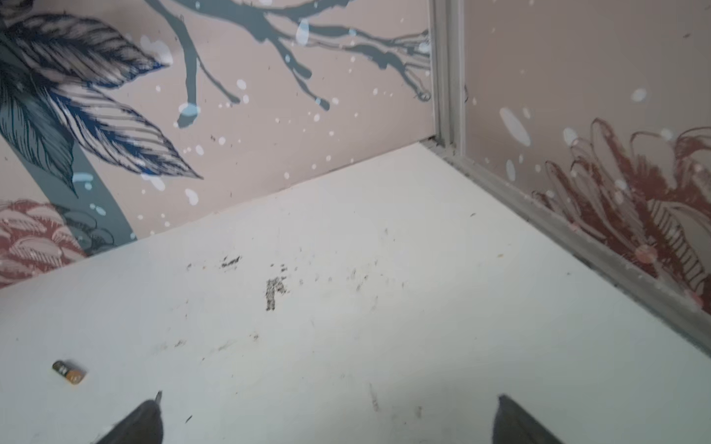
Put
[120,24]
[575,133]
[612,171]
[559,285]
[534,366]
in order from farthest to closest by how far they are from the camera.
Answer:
[120,24], [575,133], [612,171], [559,285], [534,366]

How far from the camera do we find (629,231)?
0.358 metres

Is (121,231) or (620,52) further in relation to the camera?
(121,231)

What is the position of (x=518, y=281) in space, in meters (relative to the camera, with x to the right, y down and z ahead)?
(0.147, 0.051, 0.315)

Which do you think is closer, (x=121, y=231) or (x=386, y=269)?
(x=386, y=269)

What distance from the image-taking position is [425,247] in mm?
373

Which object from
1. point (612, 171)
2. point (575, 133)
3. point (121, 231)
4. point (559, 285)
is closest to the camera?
point (559, 285)

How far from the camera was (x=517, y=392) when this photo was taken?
24.1cm

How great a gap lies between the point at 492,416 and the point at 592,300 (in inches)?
5.19

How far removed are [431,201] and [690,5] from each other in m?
0.259

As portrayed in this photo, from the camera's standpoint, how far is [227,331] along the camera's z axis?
32.8cm

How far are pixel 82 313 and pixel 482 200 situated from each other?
20.29 inches

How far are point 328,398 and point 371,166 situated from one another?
0.364 m

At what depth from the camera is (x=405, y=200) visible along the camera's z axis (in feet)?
1.478

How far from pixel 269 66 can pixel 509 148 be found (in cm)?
36.8

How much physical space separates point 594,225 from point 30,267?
2.687ft

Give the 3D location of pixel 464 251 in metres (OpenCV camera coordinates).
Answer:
(0.111, 0.029, 0.357)

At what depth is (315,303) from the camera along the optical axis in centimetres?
33.7

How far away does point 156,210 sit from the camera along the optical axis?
534 mm

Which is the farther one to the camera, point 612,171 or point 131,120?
point 131,120

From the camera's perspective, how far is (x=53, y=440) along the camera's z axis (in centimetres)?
26.6

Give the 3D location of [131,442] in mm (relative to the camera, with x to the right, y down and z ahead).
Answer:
(-54, 49, 74)

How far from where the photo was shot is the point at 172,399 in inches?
10.97
